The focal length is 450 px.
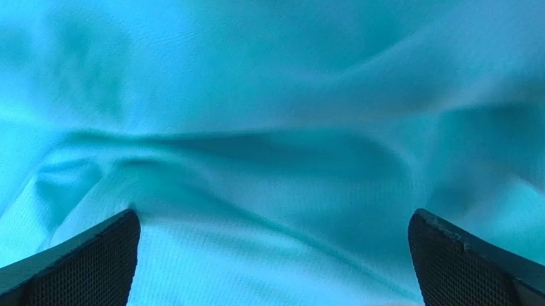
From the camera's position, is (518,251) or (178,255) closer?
(518,251)

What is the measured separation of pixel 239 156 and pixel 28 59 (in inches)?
3.32

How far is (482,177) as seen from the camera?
0.150 m

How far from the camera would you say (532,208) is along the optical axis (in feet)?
0.493

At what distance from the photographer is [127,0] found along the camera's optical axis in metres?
0.150

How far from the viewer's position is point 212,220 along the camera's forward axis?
177 mm

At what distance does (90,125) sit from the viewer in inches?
6.68

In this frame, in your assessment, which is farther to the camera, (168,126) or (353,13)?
(168,126)

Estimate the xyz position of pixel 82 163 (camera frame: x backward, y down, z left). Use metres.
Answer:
(-0.180, 0.004, 0.075)

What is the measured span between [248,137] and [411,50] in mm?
62

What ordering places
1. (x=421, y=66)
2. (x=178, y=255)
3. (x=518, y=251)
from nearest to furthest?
1. (x=421, y=66)
2. (x=518, y=251)
3. (x=178, y=255)

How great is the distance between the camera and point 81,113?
16.8cm

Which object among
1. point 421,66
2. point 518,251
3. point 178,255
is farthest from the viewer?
point 178,255

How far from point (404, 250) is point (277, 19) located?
96mm

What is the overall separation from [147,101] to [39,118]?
4.4 cm

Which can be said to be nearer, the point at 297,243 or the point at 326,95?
the point at 326,95

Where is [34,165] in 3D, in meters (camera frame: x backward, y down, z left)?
(-0.185, 0.005, 0.097)

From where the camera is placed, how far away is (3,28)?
0.164 m

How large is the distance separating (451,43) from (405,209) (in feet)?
0.198

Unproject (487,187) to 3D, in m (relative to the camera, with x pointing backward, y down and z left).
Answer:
(-0.151, 0.012, -0.073)

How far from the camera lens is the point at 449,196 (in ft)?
0.512

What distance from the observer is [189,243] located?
18.2 centimetres

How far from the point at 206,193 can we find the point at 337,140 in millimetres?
54
